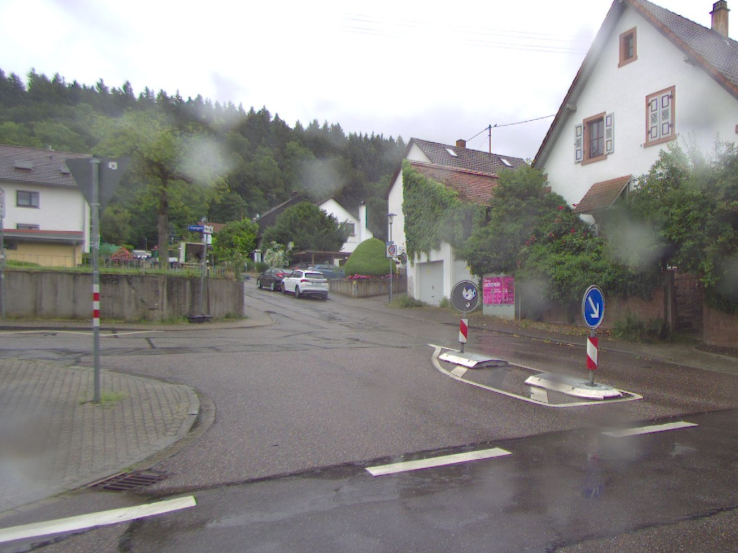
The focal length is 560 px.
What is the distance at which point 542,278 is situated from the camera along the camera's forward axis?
1839cm

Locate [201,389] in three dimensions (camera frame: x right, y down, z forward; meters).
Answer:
(-2.31, 1.52, 8.05)

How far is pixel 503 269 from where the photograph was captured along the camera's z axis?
2104 cm

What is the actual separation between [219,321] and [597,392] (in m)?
12.1

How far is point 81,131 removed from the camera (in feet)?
23.5

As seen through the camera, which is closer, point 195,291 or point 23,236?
point 195,291

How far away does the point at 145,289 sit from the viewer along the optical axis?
55.0ft

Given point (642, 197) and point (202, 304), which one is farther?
point (202, 304)

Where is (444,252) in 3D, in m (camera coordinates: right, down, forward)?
(3.53, -1.07, 25.73)

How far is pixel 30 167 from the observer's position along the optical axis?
53591 mm

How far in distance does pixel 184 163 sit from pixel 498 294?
42.9ft

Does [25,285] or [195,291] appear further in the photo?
[195,291]

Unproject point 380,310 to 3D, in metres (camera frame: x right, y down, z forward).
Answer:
(0.54, 1.37, 23.72)

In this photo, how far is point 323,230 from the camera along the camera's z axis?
5206 cm

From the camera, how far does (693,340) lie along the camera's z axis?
45.7 feet

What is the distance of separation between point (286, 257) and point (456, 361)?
41851 millimetres

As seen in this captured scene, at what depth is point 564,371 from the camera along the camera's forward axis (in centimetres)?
863

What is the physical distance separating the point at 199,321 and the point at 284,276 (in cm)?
1681

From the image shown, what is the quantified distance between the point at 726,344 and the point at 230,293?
1576cm

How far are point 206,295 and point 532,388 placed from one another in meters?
13.0

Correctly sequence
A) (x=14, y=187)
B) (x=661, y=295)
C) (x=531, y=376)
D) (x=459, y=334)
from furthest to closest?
(x=14, y=187) → (x=661, y=295) → (x=459, y=334) → (x=531, y=376)

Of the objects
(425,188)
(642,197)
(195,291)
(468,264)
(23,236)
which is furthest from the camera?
(23,236)

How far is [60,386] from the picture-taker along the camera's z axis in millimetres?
7722
